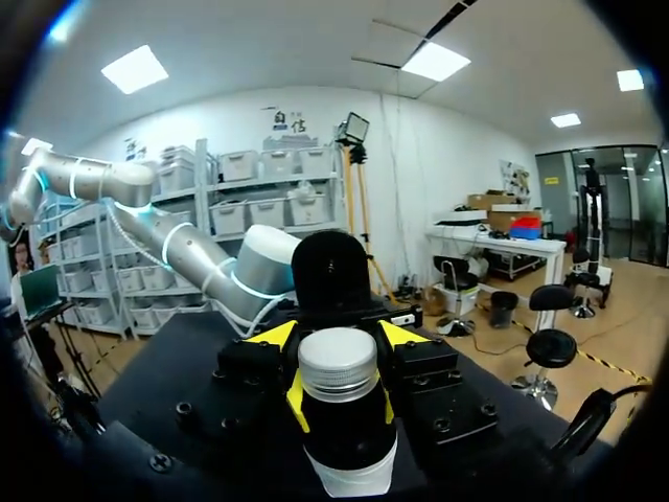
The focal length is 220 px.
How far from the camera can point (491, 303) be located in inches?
58.89

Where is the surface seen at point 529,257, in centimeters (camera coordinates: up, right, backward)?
(-13.8, 275.2, -231.8)

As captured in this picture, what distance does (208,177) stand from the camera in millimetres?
1562

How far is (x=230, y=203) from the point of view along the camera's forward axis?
1.564m

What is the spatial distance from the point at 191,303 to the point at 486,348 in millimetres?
2445

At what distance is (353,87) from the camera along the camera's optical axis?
2136 millimetres

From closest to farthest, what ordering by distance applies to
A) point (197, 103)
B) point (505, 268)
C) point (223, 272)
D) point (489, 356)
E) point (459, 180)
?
point (223, 272), point (489, 356), point (197, 103), point (505, 268), point (459, 180)

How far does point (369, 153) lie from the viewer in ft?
7.496

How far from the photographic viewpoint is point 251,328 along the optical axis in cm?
31.0

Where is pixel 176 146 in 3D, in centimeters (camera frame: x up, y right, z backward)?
(86.0, -139.0, -133.7)

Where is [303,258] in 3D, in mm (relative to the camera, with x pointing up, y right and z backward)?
(-9, -31, -189)

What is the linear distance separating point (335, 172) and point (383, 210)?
857 millimetres

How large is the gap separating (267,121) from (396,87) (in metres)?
1.606

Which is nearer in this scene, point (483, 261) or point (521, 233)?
point (521, 233)

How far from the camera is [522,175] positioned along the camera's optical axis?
3075mm

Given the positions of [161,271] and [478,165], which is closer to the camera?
[161,271]

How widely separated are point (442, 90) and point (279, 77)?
78.65 inches

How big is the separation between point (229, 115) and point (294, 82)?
0.805 meters

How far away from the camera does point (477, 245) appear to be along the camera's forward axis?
5.299 ft

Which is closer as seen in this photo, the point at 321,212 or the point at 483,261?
the point at 321,212

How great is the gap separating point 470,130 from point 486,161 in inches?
22.02

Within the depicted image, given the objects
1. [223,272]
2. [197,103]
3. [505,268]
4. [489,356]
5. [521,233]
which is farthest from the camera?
[505,268]

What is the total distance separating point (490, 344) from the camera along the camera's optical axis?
127.4 cm
